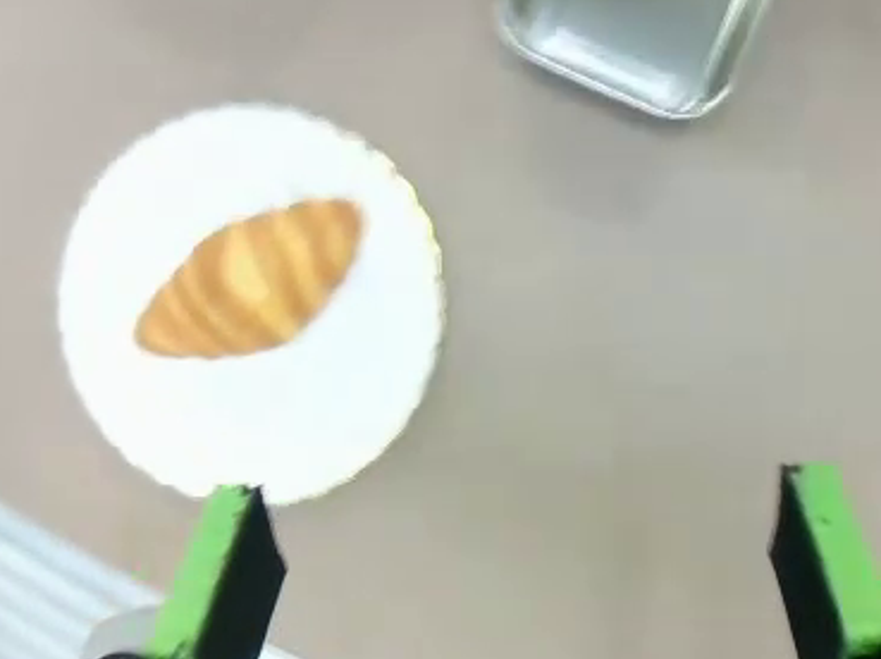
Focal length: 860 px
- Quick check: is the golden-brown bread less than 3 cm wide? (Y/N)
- N.
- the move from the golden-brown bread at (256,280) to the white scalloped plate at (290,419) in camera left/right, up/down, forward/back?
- 1 cm to the right, 7 cm down, 4 cm forward.
